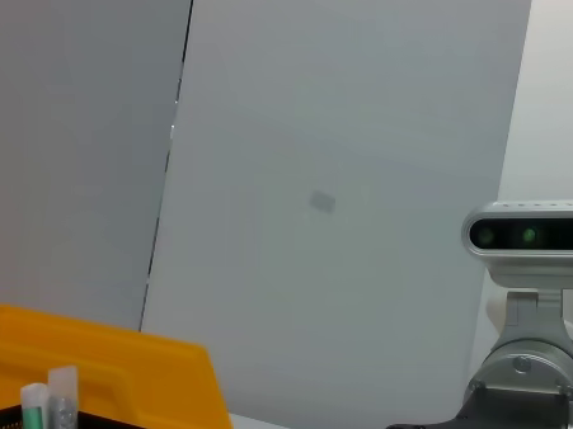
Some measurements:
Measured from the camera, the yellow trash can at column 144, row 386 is 59.4 cm away.
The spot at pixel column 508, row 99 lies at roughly 91.5 cm from the camera.
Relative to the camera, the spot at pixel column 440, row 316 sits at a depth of 91.6 cm.
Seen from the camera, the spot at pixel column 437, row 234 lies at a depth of 92.0 cm.
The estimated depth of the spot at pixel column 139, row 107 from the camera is 88.6 cm.
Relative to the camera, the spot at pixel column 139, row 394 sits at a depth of 59.5 cm.
